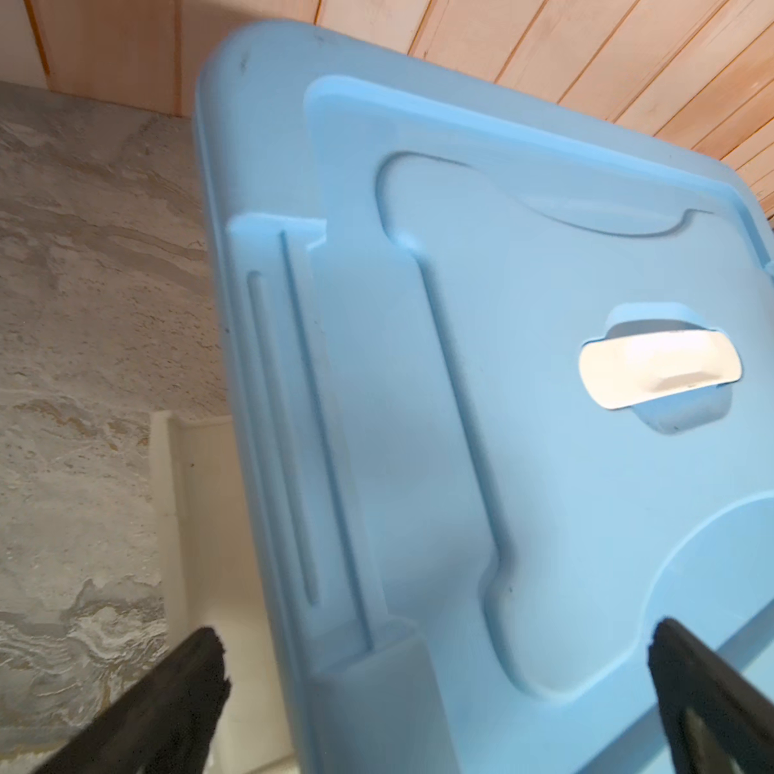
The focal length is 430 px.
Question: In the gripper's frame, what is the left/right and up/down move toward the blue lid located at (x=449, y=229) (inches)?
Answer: Move 0.3 inches right and 2.8 inches up.

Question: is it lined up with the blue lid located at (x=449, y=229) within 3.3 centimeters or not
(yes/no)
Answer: no

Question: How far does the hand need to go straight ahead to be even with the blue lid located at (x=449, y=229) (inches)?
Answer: It's 3.6 inches.

